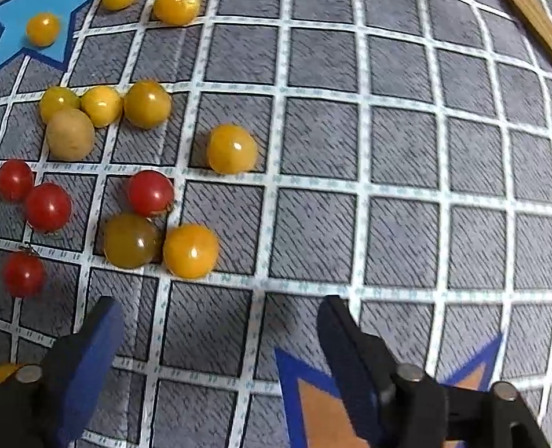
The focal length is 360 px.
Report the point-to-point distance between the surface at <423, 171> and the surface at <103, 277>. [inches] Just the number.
5.9
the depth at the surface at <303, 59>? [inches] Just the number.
6.3
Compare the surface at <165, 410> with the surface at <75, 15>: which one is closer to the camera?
surface at <165, 410>
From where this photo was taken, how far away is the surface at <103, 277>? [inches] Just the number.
5.6
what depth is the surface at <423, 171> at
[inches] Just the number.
5.9
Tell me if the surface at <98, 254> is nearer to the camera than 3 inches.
No
